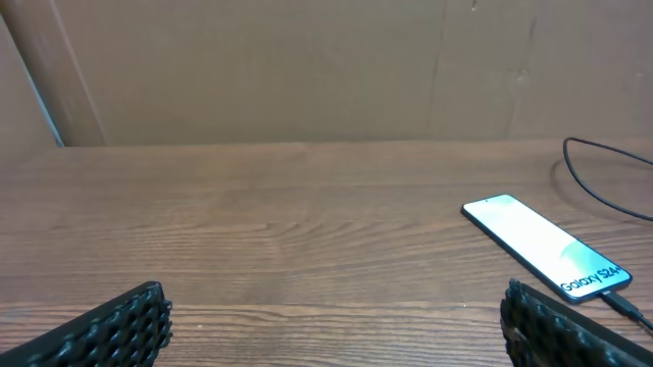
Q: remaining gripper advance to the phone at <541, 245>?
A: 8.4 inches.
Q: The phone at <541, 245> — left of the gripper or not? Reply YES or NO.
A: NO.
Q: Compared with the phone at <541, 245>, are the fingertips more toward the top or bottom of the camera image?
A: Bottom.
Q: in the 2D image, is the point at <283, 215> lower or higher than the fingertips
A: Higher.
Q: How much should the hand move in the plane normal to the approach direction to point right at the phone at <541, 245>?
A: Right by 8.9 inches, then down by 5.4 inches.
